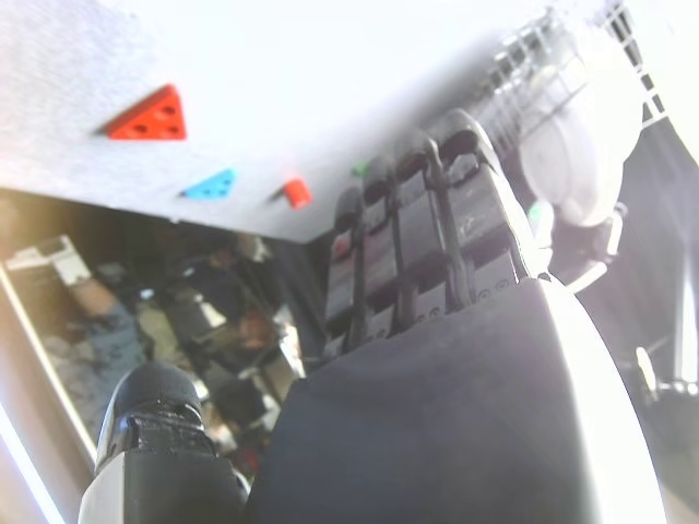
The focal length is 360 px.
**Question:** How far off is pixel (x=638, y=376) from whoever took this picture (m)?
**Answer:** Around 0.48 m.

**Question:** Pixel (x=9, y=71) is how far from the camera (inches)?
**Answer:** 6 in.

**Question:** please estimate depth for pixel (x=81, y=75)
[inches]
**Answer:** It's about 7 in away.

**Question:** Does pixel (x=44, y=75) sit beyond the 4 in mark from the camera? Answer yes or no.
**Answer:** Yes.

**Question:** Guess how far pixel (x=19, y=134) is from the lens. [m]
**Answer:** Depth: 0.19 m.

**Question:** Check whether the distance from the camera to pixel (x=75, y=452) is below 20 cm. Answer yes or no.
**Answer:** No.

